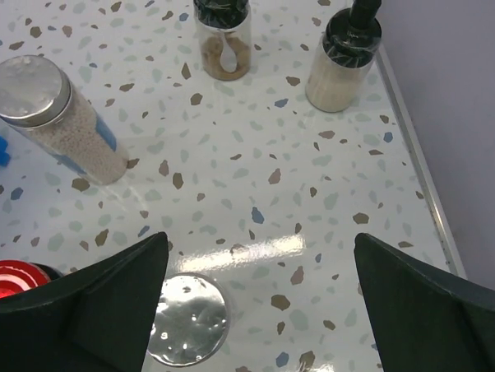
How far is the silver-capped jar at <37, 99> from where the fingertips are?
Something like 21.4 centimetres.
